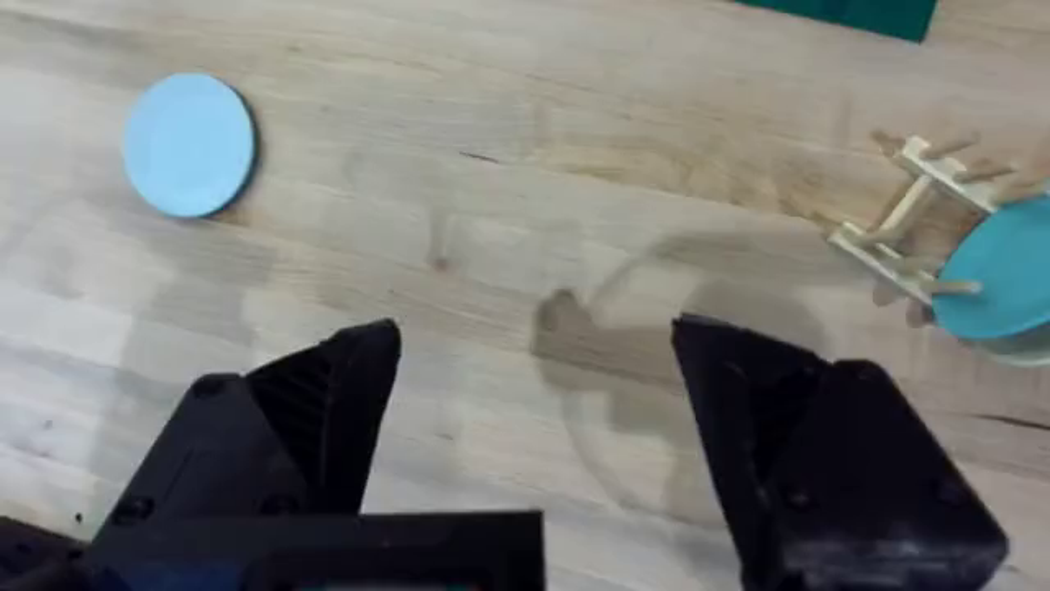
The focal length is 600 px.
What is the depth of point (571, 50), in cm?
43.5
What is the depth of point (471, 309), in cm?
44.8
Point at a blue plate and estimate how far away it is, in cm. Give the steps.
Location: (187, 132)
Endpoints: (189, 74), (189, 215)
Apparent span = 215 - 74 = 141 px
Actual span: about 11.3 cm
Depth = focal length * actual span / apparent span = 600 * 11.3 / 141 = 48.1 cm
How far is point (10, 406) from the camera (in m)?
0.516
